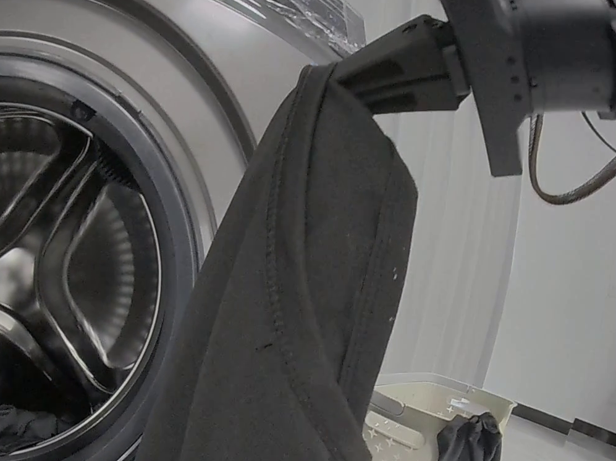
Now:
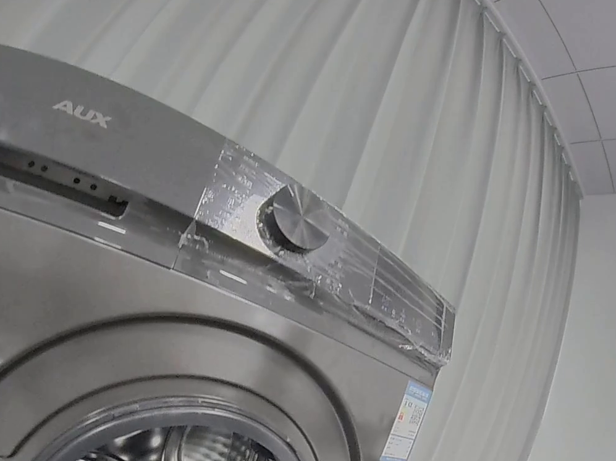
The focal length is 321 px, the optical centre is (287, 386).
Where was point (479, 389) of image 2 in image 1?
[438, 230]
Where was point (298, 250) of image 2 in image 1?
out of view
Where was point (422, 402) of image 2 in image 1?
hidden
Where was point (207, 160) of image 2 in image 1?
out of view
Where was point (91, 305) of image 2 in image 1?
out of view
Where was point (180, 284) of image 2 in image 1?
out of view
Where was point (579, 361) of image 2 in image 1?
[541, 214]
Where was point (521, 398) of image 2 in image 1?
[485, 250]
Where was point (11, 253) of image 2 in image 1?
out of view
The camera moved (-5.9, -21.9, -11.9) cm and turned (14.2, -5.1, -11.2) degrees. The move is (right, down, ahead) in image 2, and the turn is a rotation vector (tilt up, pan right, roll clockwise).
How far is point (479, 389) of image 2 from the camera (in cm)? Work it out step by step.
Same point in image 1: (438, 230)
Lens distortion: too large to triangulate
Depth by eye ≈ 133.4 cm
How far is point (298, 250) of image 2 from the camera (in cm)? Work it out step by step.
Same point in image 1: out of view, so can't triangulate
Depth by eye ≈ 25.7 cm
